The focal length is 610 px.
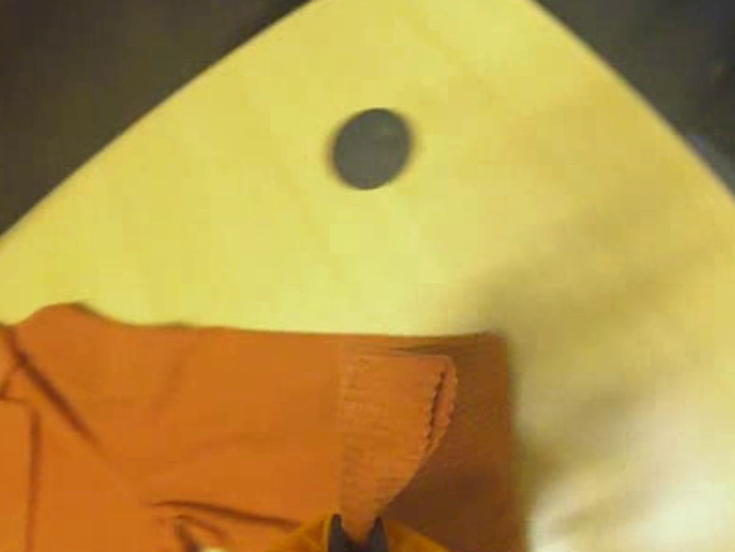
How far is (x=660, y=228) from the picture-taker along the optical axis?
247 mm

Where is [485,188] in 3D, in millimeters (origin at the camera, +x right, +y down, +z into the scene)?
(58, -49, 284)

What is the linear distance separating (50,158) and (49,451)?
238 mm

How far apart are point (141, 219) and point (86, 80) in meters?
0.12

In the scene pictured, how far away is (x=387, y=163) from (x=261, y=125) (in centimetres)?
9.2

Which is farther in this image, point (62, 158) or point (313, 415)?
point (62, 158)

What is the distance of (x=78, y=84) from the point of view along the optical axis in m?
0.35

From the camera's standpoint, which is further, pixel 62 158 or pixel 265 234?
pixel 62 158

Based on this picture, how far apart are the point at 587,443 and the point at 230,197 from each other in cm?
24.5

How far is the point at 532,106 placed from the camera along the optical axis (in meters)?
0.28

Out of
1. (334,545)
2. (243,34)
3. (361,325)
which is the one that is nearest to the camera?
(334,545)

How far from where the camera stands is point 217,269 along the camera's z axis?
1.085 ft

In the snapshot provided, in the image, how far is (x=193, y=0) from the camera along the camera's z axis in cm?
32.3

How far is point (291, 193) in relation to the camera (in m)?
0.33

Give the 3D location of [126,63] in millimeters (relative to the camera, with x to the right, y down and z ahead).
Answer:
(-160, -158, 349)

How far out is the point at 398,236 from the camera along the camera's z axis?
0.29 m

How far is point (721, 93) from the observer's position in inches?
27.79

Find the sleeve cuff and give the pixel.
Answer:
[397,415]
